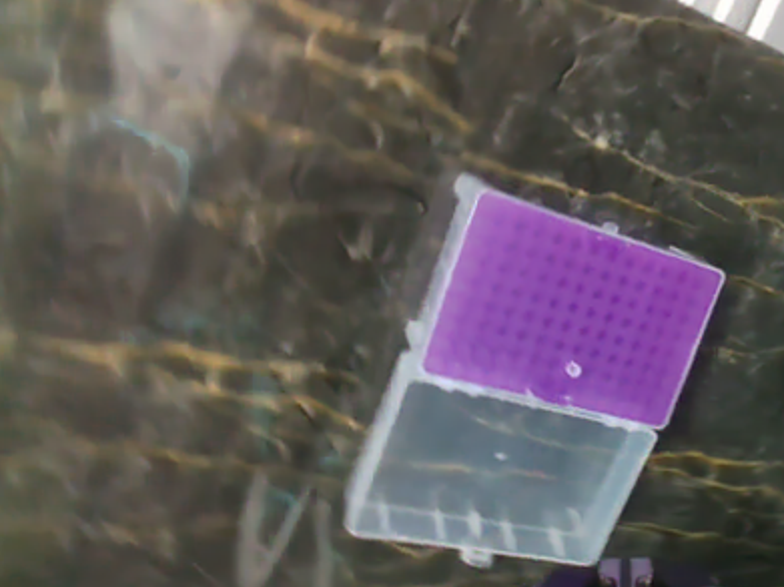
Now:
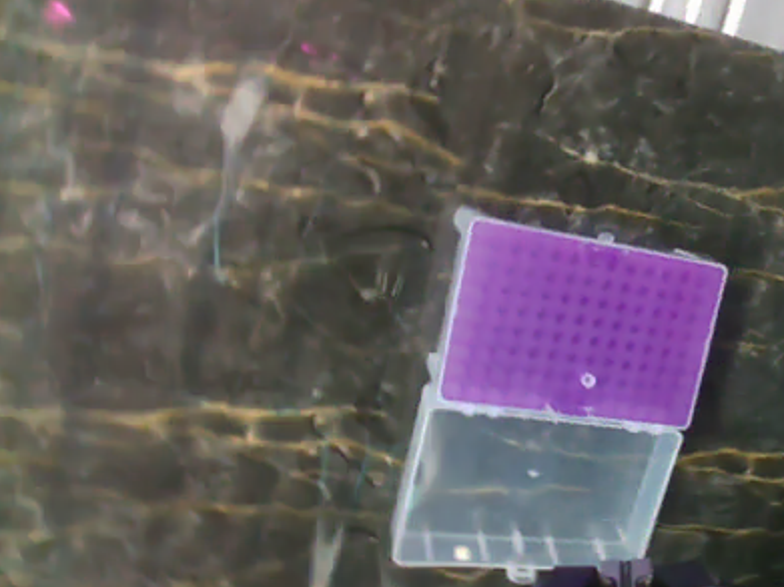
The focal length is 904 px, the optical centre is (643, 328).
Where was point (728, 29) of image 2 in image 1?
[754, 33]
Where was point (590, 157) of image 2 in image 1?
[600, 142]
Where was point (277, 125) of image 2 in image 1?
[285, 61]
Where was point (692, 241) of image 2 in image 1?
[688, 240]
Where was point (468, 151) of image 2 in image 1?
[478, 117]
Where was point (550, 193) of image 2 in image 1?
[555, 172]
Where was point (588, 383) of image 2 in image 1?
[573, 373]
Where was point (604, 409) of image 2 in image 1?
[584, 400]
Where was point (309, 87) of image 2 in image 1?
[325, 26]
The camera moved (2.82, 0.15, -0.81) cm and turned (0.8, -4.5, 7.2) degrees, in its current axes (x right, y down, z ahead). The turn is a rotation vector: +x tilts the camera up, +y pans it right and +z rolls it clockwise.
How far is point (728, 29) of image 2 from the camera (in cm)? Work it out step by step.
Same point in image 1: (754, 33)
Lens distortion: small
Without the rotation = (754, 33) rotated by (-0.8, 4.5, -7.2) degrees = (788, 28)
Parallax in x = 788 - 728 = 60 px
Pixels from centre = 788 - 643 = 145 px
Depth = (focal length * move right - pixels from centre * move ahead) / parallax = (904 * 2.82 - 145 * (-0.81)) / 60 = (2549.28 - (-117.45)) / 60 = 2666.73 / 60 = 44.4 cm
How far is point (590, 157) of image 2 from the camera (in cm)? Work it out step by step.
Same point in image 1: (600, 142)
Lens distortion: small
Without the rotation = (600, 142) rotated by (-0.8, 4.5, -7.2) degrees = (649, 158)
Parallax in x = 649 - 590 = 59 px
Pixels from centre = 649 - 643 = 6 px
Depth = (focal length * move right - pixels from centre * move ahead) / parallax = (904 * 2.82 - 6 * (-0.81)) / 59 = (2549.28 - (-4.86)) / 59 = 2554.14 / 59 = 43.3 cm
